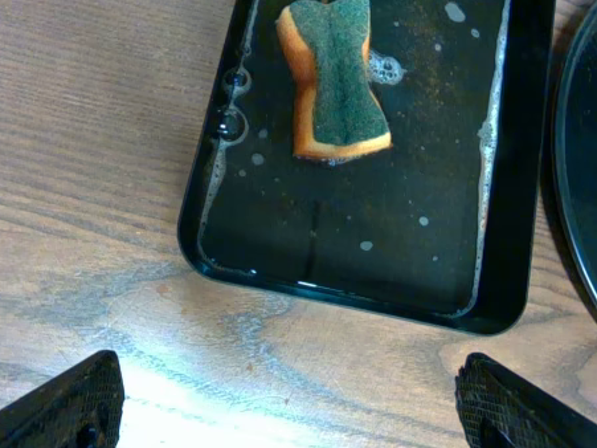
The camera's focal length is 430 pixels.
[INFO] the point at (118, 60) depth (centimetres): 24.9
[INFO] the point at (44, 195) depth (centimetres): 23.1
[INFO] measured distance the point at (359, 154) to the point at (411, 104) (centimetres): 5.1
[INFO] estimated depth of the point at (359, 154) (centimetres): 26.3
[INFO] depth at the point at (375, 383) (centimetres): 24.8
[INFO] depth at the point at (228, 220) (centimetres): 24.3
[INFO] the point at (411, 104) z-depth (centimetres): 27.6
